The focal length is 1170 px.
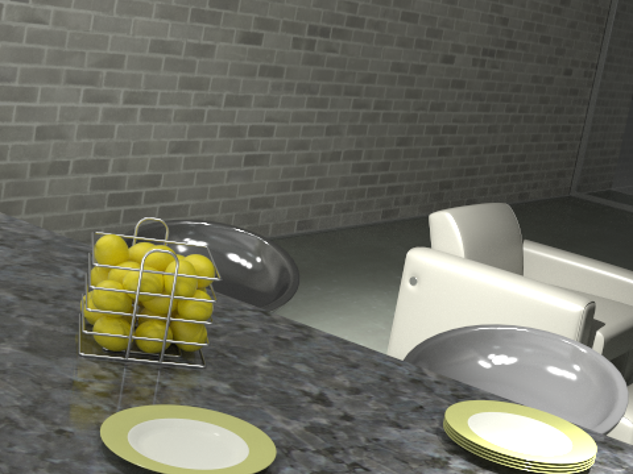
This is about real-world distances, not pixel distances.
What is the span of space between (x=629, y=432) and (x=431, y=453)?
1898 mm

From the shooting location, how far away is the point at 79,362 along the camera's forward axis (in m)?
1.70

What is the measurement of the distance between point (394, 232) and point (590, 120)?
12.8ft

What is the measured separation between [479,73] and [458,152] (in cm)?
64

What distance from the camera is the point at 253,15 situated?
21.1 ft

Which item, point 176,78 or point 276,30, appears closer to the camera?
point 176,78

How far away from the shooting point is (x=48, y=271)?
6.95ft

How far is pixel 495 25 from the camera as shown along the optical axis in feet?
29.5

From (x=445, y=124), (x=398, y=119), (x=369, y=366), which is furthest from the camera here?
(x=445, y=124)

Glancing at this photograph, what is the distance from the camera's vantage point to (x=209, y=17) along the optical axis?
611 centimetres

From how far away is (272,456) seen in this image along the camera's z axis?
4.78 feet

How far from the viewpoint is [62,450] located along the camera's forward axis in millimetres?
1406

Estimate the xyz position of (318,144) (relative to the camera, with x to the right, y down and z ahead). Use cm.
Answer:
(1, -59, 733)

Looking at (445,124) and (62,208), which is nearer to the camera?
(62,208)

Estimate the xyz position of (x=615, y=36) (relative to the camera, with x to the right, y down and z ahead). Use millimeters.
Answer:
(2849, -1916, 10967)

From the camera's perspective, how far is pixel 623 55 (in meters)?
10.9

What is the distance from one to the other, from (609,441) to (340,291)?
448cm

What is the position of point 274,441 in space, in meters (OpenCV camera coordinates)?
(-0.05, 0.27, 1.54)

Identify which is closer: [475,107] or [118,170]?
[118,170]

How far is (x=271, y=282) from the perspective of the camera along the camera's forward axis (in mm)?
2877

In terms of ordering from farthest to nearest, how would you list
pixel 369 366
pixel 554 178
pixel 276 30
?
pixel 554 178
pixel 276 30
pixel 369 366

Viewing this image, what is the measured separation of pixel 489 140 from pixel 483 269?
475 centimetres

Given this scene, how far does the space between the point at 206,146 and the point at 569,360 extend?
13.6 ft
